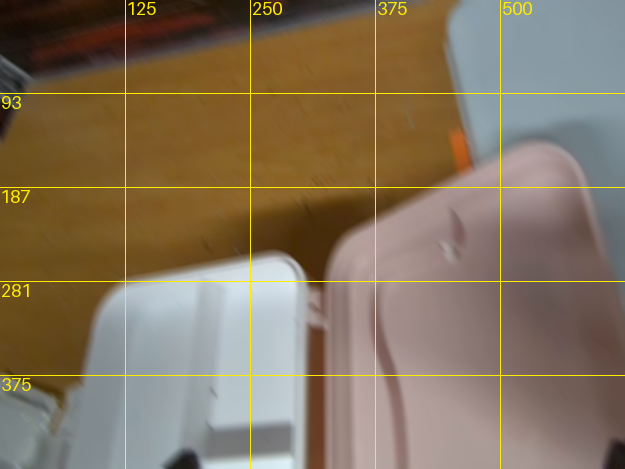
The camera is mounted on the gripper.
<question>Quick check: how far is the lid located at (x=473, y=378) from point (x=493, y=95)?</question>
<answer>14.3 centimetres</answer>
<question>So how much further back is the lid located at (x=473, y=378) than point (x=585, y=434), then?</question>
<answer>4.4 centimetres</answer>
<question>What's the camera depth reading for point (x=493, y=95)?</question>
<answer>22.1 centimetres</answer>
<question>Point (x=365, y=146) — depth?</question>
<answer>44.3 centimetres</answer>
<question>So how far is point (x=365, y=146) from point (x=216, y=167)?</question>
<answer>18.5 centimetres</answer>
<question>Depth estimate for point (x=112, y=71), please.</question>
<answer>69.7 centimetres</answer>
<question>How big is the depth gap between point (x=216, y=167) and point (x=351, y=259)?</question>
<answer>27.9 centimetres</answer>
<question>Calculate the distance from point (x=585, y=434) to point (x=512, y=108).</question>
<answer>15.2 centimetres</answer>
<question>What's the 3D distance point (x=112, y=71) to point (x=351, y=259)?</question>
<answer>59.7 centimetres</answer>
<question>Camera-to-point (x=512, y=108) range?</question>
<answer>21.2 centimetres</answer>
